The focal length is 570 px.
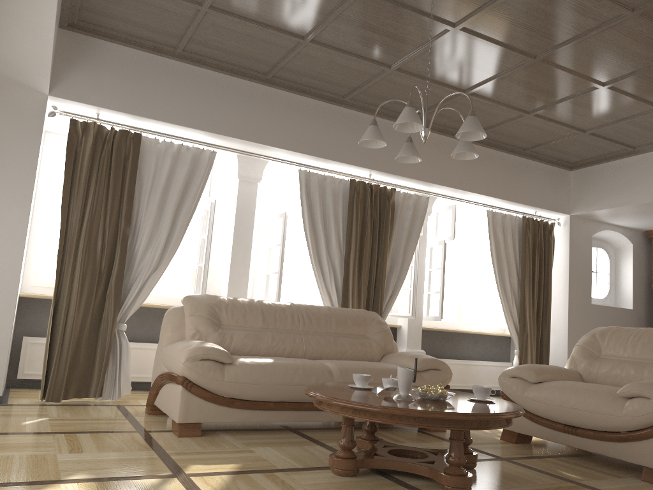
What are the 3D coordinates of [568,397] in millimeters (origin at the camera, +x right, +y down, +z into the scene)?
(1574, 993, 3677)

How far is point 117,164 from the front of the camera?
461 cm

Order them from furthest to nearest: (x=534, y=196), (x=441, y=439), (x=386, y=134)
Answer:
1. (x=534, y=196)
2. (x=386, y=134)
3. (x=441, y=439)

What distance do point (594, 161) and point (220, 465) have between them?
5.69 m

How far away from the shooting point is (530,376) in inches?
158

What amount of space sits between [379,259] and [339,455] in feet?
10.0

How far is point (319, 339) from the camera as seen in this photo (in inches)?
176

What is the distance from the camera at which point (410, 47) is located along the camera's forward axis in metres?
4.37

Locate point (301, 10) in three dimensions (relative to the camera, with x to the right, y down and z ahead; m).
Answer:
(-0.18, -1.65, 3.97)

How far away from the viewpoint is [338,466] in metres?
2.79

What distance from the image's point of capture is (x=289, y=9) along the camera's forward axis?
3.97 metres

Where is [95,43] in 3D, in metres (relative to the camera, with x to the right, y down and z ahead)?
(-1.85, -1.61, 4.52)

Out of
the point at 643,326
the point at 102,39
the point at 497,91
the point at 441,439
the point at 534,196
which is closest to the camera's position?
the point at 441,439

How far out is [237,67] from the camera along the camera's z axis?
493 centimetres

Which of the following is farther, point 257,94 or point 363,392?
point 257,94

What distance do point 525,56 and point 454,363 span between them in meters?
3.86

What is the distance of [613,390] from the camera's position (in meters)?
3.55

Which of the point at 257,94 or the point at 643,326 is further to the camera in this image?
the point at 643,326

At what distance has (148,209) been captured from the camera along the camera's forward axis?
477 cm

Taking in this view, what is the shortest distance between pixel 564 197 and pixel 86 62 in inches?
215

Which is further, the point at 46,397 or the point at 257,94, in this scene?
the point at 257,94

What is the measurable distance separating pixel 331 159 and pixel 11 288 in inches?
115

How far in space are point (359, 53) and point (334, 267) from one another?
6.74ft
